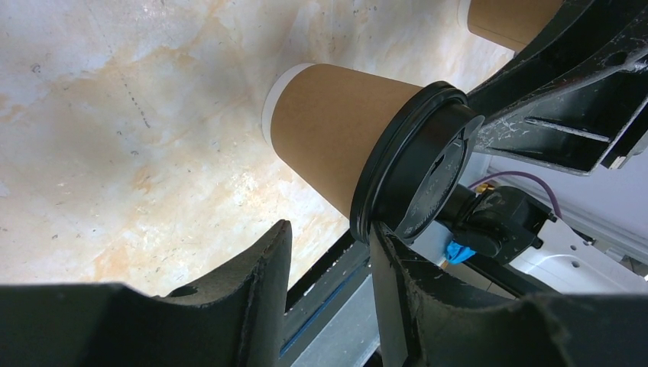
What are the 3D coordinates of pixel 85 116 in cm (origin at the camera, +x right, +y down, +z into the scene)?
(-9.5, -2.6, 12.7)

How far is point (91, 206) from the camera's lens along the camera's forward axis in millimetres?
146

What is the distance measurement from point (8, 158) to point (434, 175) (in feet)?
0.53

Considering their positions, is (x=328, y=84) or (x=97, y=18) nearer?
(x=97, y=18)

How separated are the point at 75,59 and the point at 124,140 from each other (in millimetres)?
36

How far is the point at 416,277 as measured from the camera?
0.08m

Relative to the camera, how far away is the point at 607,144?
0.602ft

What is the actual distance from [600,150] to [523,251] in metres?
0.22

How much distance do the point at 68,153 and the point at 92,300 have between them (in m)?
0.13

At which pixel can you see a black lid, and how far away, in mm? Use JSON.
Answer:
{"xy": [432, 172], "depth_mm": 140}

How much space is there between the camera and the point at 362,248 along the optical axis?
0.42 metres

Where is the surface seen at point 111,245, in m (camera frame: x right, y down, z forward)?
(-0.108, 0.031, 0.163)

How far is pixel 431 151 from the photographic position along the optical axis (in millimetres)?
133

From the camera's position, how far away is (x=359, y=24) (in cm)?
21.8

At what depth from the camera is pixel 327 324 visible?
45.5cm

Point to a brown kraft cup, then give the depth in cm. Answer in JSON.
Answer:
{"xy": [328, 130], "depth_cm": 15.5}

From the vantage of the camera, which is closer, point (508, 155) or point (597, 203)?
point (508, 155)

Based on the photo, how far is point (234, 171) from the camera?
20.0 cm

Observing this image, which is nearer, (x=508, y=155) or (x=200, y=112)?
(x=200, y=112)
